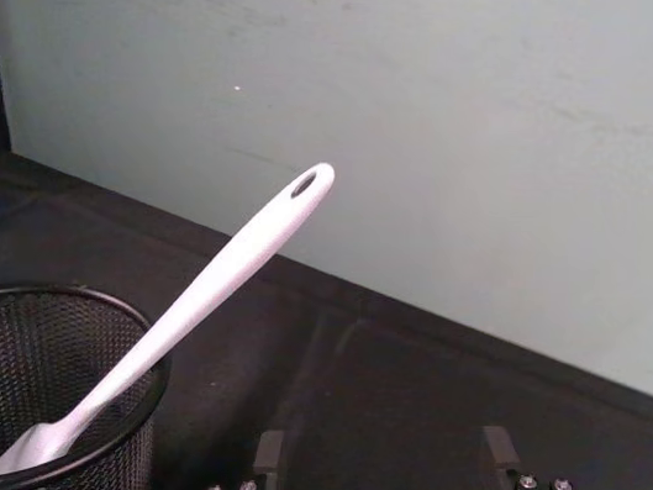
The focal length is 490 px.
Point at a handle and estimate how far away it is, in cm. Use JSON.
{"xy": [253, 246], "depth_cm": 14.2}
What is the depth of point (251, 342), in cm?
33.4
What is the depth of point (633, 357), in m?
0.71
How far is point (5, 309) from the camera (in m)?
0.18
